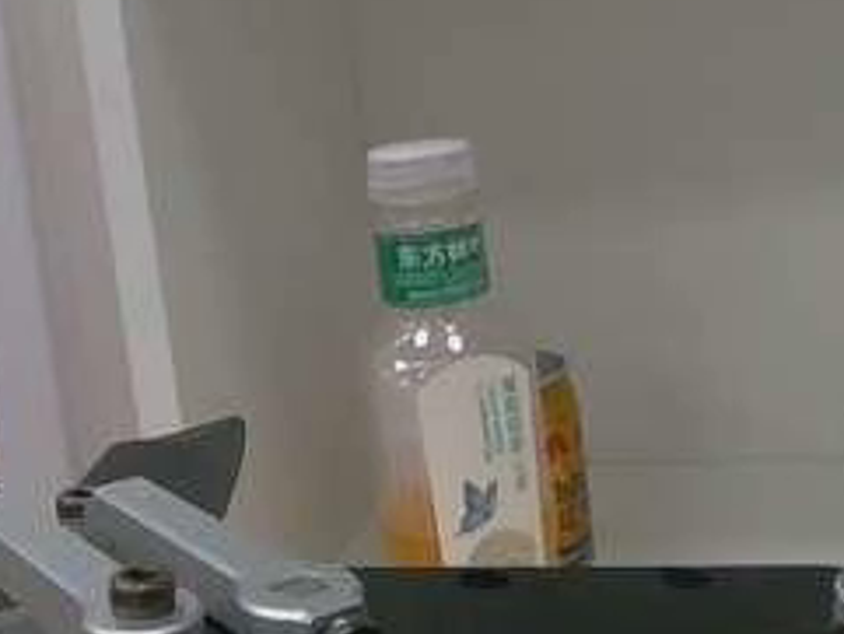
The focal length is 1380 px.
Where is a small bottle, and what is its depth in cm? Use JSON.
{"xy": [453, 390], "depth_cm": 49.4}
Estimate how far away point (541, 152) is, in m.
0.714
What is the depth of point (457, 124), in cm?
72.3
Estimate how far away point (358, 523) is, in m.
0.676
